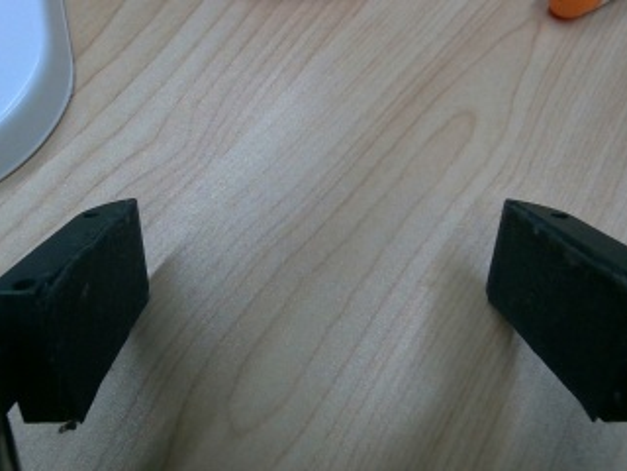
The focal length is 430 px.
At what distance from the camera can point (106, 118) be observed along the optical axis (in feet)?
0.38

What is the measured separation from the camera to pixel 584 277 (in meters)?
0.06

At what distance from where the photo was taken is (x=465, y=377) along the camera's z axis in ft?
0.31

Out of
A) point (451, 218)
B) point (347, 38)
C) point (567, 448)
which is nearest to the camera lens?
point (567, 448)

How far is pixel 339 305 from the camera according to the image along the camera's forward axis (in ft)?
0.33

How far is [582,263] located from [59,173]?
0.12m

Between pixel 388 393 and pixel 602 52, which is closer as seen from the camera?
pixel 388 393

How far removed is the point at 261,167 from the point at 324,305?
0.04 metres

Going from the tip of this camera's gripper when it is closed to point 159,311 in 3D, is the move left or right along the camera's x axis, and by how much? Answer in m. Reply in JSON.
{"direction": "left", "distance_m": 0.038}

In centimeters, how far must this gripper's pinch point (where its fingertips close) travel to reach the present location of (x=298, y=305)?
2.1

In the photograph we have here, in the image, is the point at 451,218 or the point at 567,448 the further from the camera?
the point at 451,218

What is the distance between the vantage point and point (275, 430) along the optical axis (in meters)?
0.09

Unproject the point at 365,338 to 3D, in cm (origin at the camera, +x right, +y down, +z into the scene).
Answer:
(1.1, 2.3, 9.6)

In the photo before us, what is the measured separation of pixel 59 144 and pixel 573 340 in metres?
0.12

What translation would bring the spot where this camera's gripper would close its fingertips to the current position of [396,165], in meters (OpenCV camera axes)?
(0.019, -0.021, 0.004)

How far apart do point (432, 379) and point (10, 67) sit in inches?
5.12

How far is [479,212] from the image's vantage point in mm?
111

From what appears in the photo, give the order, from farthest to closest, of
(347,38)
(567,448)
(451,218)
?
(347,38) → (451,218) → (567,448)

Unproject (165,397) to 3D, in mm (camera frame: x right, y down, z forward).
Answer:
(-31, 34, 88)

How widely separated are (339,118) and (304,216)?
0.107 feet

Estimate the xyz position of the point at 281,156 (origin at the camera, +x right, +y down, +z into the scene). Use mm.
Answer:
(-9, -21, 115)

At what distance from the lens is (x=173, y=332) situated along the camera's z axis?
9.4cm

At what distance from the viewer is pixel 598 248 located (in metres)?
0.07

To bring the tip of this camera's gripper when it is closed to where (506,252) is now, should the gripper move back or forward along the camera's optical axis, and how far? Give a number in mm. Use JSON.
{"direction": "back", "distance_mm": 29}

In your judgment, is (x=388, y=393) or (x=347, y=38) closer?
(x=388, y=393)

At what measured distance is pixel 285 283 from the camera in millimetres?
100
